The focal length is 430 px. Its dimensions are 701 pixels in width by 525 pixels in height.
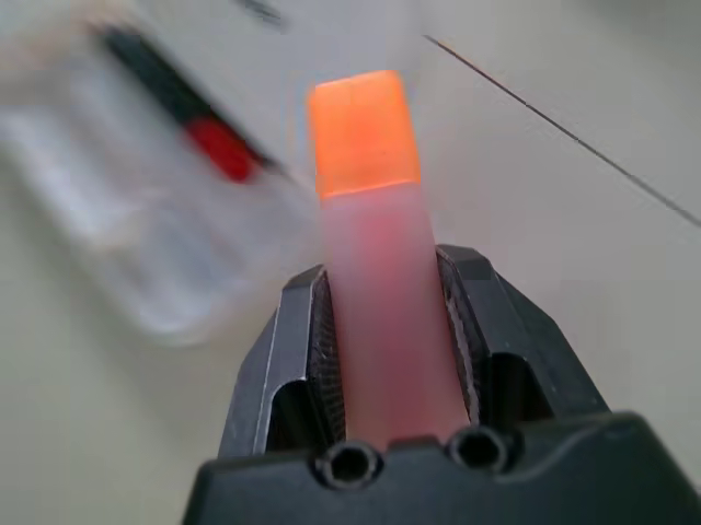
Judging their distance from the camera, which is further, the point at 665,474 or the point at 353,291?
the point at 353,291

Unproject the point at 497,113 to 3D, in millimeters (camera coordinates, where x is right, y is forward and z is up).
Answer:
(82, 232, 81)

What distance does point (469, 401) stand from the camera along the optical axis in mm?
74

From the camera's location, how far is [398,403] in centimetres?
8.7

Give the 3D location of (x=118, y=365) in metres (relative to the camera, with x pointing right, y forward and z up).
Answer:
(-0.089, 0.169, -0.041)

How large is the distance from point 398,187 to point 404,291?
0.024m

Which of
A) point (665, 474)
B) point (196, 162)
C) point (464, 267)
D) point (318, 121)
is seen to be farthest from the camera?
point (196, 162)

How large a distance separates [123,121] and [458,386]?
8.09 inches

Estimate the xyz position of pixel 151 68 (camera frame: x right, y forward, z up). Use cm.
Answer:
(-9.5, 21.2, 9.6)

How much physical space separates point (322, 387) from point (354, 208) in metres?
0.043

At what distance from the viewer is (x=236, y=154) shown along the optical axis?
0.190 m

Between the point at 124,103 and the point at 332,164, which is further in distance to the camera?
the point at 124,103

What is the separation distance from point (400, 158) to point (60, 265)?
16.0 cm

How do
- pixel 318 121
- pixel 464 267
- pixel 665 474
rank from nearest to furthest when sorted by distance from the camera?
pixel 665 474 → pixel 464 267 → pixel 318 121

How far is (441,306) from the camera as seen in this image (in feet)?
0.298

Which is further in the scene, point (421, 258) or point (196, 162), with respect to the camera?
point (196, 162)

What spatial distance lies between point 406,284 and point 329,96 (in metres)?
0.052

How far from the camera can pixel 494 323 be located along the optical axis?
68mm

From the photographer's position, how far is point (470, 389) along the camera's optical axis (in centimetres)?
7.2

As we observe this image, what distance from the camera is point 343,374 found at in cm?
9.0

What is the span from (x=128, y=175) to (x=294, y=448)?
17.8cm

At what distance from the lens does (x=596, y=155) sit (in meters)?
0.226

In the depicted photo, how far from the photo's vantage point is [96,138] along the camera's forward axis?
208 mm
